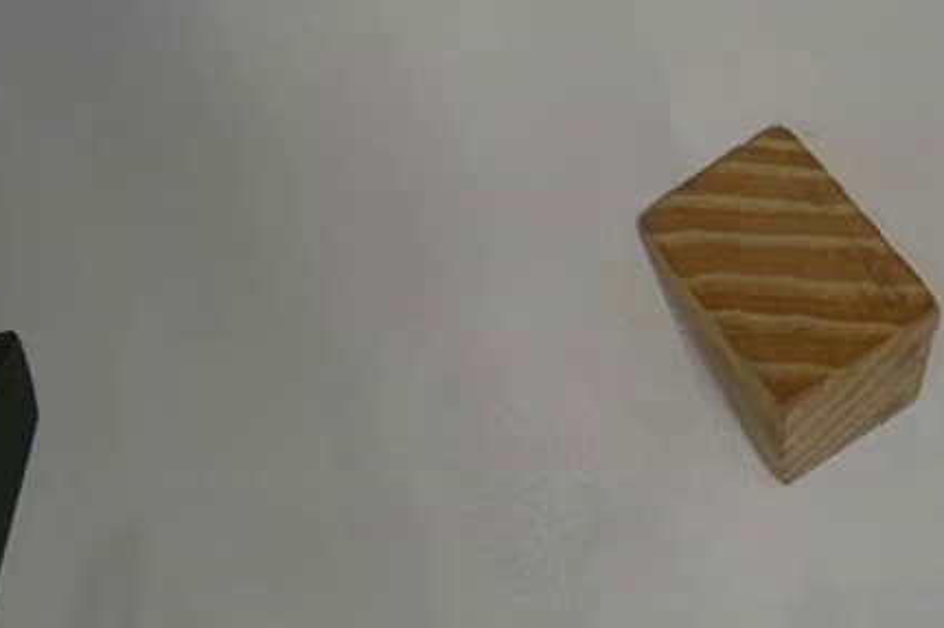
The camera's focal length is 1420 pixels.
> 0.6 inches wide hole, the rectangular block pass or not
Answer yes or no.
no
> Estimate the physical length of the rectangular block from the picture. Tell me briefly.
Physically, the rectangular block is about 1.7 inches in length.
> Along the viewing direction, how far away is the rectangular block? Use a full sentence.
The photo places the rectangular block at a depth of 7.4 inches.
